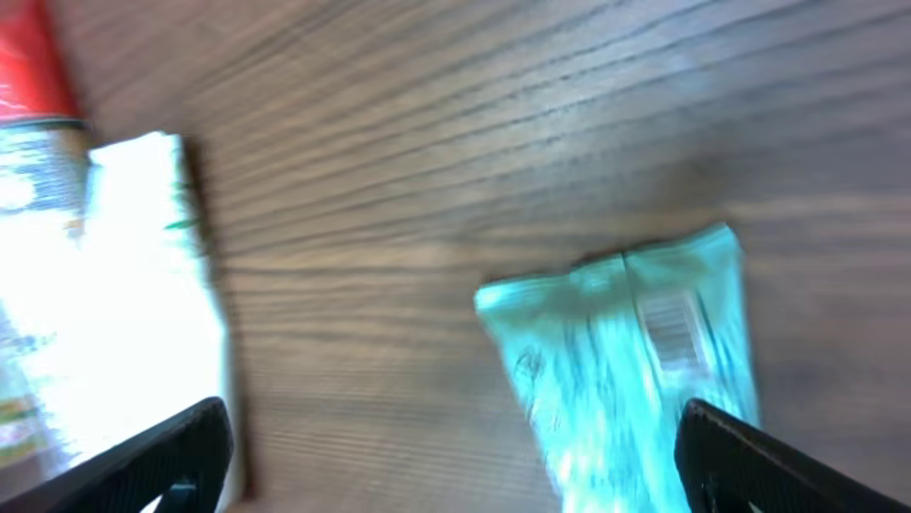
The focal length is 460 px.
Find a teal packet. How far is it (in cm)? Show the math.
Position in the image: (628, 371)
Endpoints: (526, 413), (751, 355)
Size in the image = sqrt((751 - 526)^2 + (413 - 355)^2) = 232 px
True size ≈ 7.7 cm
Depth = focal length * true size / size in the image = 460 * 7.7 / 232 = 15.3 cm
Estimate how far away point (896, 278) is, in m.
0.132
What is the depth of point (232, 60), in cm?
19.9
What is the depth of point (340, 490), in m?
0.234
